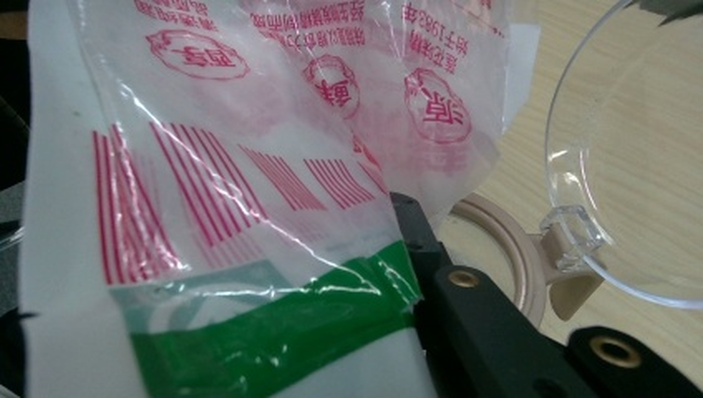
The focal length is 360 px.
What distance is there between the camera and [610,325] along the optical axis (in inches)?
7.70

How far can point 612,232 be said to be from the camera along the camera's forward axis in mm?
227

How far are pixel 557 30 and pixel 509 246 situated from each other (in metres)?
0.342

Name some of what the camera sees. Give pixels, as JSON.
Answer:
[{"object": "bag", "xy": [247, 150]}, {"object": "green band", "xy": [272, 330]}, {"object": "pale seal ring", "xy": [506, 244]}]

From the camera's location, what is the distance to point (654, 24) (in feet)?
0.333

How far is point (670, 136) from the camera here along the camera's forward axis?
26.5 centimetres

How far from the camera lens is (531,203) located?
247 mm

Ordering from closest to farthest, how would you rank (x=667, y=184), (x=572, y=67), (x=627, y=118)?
1. (x=572, y=67)
2. (x=667, y=184)
3. (x=627, y=118)

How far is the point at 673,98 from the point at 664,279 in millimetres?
169

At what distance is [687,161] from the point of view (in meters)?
0.250

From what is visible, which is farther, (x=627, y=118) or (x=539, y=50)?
(x=539, y=50)

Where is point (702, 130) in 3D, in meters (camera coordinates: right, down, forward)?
(0.260, -0.052, 0.265)

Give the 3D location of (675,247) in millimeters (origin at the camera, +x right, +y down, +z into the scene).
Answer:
(197, 29, 216)

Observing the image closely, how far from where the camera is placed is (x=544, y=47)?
34.7cm

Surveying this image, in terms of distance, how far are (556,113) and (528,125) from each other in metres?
0.184

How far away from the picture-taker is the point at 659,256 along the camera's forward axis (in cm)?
21.4

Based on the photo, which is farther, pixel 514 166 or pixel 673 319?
pixel 514 166

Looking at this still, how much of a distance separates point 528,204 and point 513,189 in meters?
0.015
